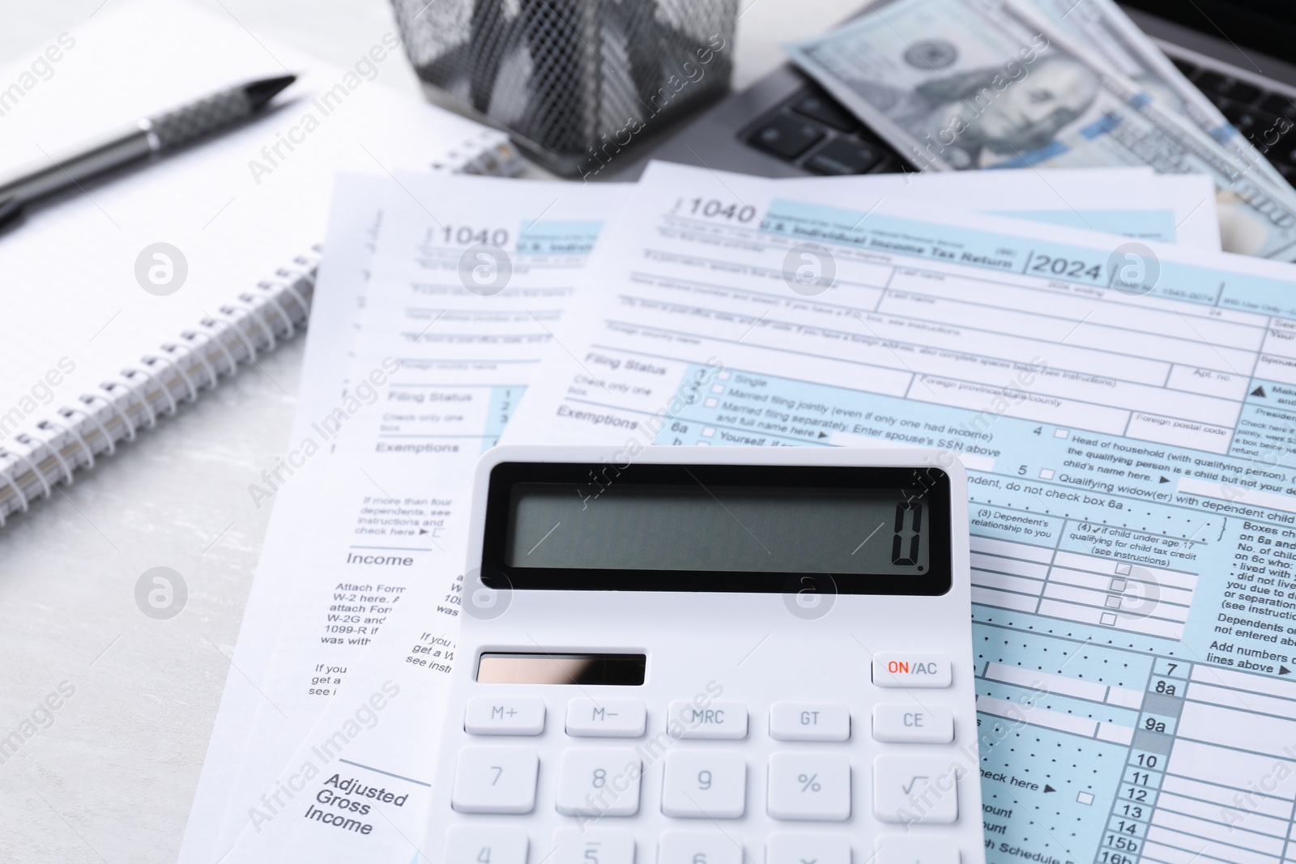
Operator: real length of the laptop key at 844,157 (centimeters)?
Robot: It's 2.2 centimetres long.
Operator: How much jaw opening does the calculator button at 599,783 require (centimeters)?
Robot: 1.5 centimetres wide.
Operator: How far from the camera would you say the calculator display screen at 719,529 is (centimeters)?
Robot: 32.4 centimetres, roughly.
